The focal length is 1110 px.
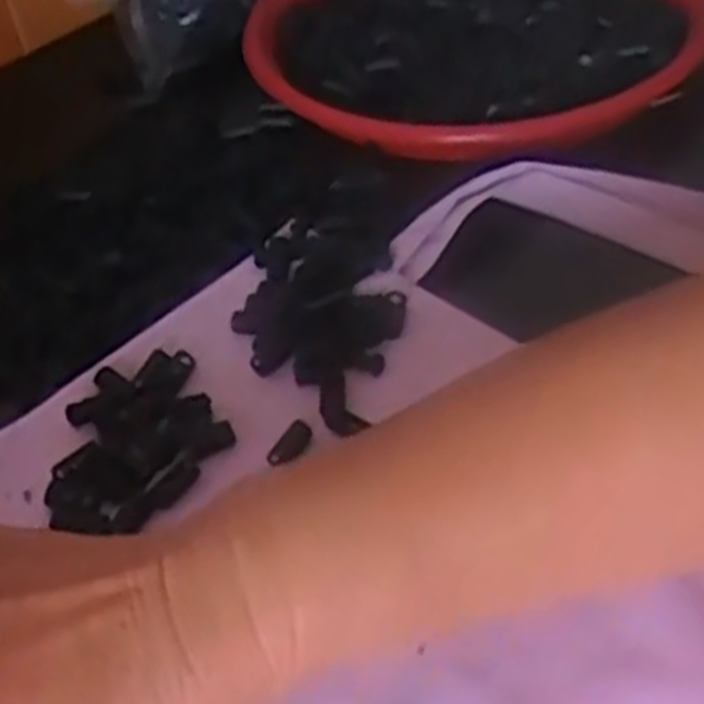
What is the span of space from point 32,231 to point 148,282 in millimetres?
68

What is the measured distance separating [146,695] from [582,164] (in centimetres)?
30.2

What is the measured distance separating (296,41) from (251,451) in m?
0.254

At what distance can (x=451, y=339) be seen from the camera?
422 mm

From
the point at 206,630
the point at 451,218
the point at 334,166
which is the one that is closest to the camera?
the point at 206,630

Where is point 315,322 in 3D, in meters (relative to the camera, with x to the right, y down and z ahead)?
(-0.014, -0.012, 0.433)

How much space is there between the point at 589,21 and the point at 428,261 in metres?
0.173

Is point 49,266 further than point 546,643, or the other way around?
point 49,266

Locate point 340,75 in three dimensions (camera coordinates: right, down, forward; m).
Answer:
(-0.006, -0.136, 0.536)

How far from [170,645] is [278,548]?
3.4 cm

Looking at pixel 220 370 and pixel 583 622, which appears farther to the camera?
pixel 220 370

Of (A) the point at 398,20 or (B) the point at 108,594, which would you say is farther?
(A) the point at 398,20

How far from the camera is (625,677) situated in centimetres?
32.0

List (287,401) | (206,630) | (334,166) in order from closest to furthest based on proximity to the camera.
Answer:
(206,630) < (287,401) < (334,166)

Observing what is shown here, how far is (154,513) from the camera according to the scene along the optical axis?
1.266ft

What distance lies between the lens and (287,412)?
408mm

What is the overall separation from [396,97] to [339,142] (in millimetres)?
34

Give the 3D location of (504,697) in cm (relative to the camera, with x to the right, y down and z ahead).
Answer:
(4.3, 9.7, 32.0)

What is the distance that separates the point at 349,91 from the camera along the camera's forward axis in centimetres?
52.7

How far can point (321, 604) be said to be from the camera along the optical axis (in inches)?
10.95

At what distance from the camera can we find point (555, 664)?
0.324 m

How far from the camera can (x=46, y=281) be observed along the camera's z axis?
0.461 m

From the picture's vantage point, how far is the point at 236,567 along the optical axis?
0.282 metres
